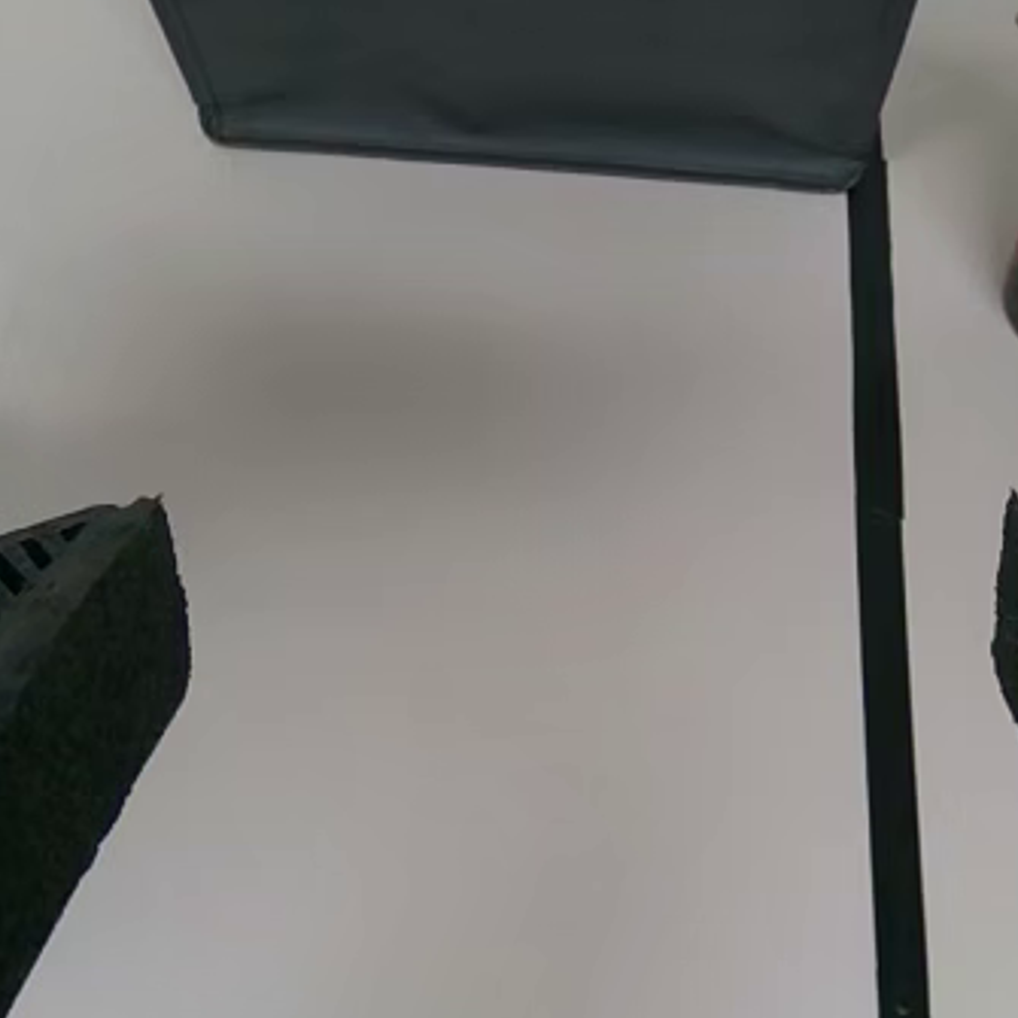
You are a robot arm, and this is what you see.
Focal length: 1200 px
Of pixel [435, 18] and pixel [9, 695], pixel [9, 695] is higher.
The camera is 43.3 centimetres above the table.
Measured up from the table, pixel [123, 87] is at 0.0 centimetres.
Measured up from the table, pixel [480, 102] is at 3.6 centimetres.
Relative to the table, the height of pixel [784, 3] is 10.4 centimetres.
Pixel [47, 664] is 34.4 centimetres above the table.
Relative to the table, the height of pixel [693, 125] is 3.2 centimetres.
